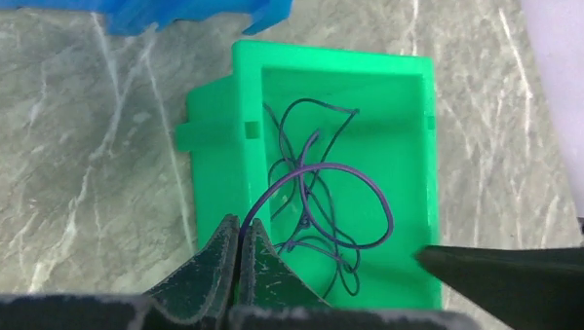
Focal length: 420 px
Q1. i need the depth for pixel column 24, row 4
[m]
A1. The depth is 0.180 m.

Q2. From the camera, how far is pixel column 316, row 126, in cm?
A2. It's 27.8 cm away.

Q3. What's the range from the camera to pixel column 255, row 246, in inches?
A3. Looks like 4.3 in.

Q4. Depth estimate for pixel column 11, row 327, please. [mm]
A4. 31 mm.

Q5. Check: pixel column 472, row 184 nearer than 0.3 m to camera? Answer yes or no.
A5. no

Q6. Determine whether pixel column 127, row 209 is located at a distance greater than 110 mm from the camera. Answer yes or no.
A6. yes

